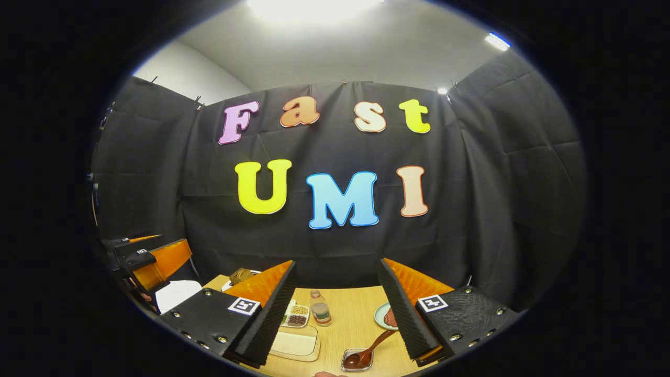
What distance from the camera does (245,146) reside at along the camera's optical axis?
84.3 centimetres

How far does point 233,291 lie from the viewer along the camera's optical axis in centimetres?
7.6

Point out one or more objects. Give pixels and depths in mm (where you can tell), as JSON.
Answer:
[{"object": "pale green plate", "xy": [381, 313], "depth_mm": 459}, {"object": "rice tray", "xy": [294, 344]}, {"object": "small clear square dish", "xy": [356, 360]}, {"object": "small bottle", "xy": [320, 309], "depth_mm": 410}, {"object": "divided tray", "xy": [297, 315], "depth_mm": 475}]

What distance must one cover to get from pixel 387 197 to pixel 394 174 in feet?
0.48

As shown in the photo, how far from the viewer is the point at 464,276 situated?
2.218 ft

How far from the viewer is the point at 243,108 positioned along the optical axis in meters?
0.84

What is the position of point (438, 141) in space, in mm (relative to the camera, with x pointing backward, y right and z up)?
(-874, 642, 357)

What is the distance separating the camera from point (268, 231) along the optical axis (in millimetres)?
812

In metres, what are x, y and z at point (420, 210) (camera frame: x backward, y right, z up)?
(-0.827, 0.453, -0.113)

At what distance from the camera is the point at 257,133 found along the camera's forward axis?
86.2cm

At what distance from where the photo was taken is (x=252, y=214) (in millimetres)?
816

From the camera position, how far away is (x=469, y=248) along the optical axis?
696 millimetres

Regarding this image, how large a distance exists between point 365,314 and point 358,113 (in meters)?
1.15

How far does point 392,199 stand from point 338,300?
622 mm

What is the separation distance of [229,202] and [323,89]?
3.242 feet
